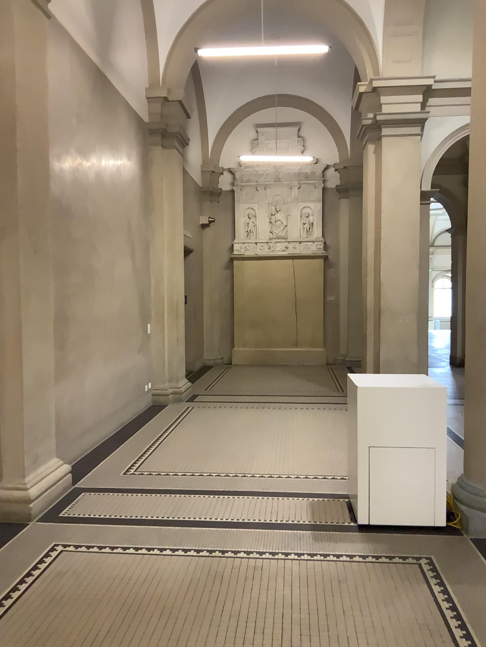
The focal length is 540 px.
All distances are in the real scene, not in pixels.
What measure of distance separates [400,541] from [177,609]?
1581 millimetres

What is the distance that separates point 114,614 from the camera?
2750 mm

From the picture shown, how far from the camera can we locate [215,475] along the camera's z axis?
4.84 metres

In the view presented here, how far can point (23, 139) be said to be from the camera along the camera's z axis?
398 cm

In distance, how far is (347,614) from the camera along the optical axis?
2.74 metres

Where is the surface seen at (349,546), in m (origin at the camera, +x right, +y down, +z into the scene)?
(0.69, 1.48, 3.48)

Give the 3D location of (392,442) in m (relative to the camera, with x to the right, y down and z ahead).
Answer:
(1.04, 0.87, 3.72)

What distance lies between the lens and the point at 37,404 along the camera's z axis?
4.19 m

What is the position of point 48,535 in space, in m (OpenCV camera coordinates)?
(-1.31, 1.49, 3.66)

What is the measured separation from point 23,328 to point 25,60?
202cm

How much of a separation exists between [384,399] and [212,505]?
1577 mm

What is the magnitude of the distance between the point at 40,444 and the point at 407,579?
285 centimetres

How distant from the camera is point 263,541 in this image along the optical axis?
356cm

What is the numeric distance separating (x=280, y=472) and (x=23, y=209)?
3.08 metres

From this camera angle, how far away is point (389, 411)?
12.2ft

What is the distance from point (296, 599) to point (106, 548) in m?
1.32

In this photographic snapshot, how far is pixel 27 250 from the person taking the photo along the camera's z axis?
399cm

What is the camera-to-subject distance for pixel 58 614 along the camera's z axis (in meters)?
2.76
